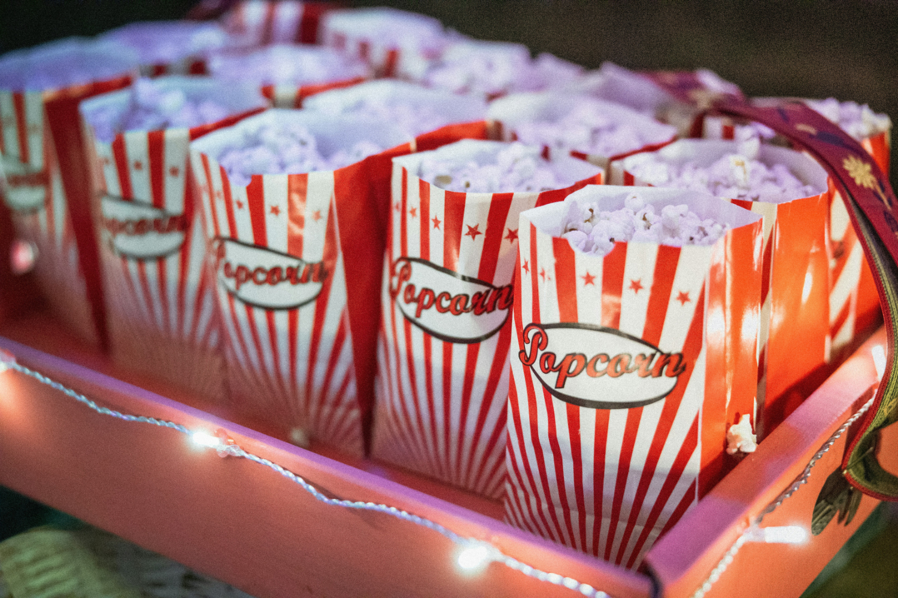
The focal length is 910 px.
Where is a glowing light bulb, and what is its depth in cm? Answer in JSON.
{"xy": [777, 534], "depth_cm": 43.9}
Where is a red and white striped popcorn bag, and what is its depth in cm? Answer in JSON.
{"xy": [626, 374], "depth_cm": 45.1}
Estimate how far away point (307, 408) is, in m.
0.63
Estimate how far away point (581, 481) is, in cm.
48.7
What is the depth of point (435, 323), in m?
0.55
